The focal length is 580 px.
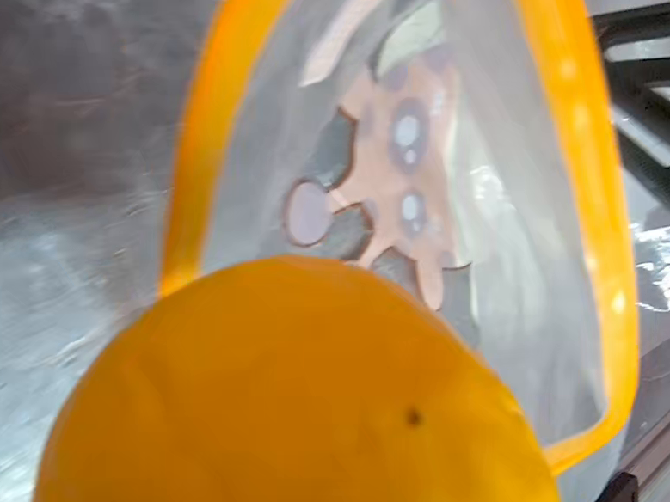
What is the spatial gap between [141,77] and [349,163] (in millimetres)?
96

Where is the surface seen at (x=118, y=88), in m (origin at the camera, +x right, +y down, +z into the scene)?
(-0.071, -0.049, 0.185)

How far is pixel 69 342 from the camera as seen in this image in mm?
180

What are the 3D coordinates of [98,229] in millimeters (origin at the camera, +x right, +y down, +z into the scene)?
(-77, -6, 184)

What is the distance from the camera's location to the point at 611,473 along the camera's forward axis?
0.462m

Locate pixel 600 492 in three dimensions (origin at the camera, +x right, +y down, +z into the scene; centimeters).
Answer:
(20.0, 17.3, 44.8)

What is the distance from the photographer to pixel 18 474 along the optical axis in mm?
172

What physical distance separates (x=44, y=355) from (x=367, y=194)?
0.147 metres

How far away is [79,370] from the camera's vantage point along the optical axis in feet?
0.599

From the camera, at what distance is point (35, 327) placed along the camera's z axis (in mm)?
172

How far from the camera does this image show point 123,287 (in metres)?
0.191

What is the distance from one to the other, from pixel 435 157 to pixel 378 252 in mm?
56

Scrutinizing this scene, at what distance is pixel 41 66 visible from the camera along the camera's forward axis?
169 mm

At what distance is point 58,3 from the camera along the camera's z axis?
17.1 centimetres

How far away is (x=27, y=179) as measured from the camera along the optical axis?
168mm
